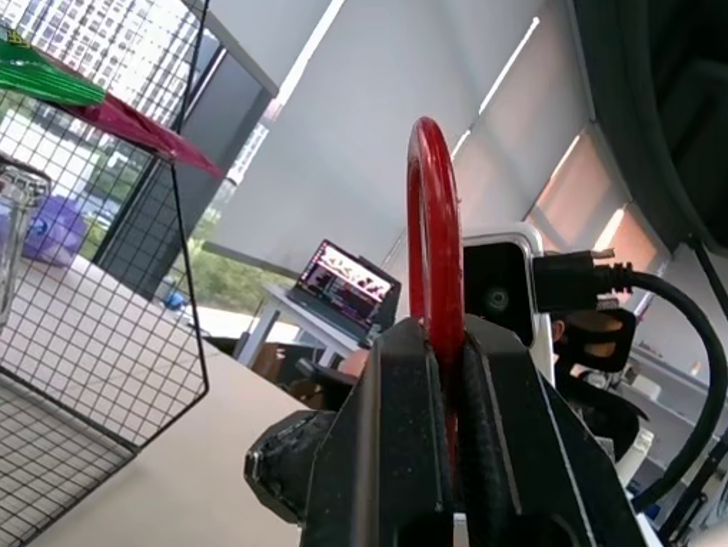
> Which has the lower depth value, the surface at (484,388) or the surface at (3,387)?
surface at (484,388)
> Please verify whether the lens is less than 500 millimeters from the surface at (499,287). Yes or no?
yes
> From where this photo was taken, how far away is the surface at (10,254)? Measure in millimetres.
251
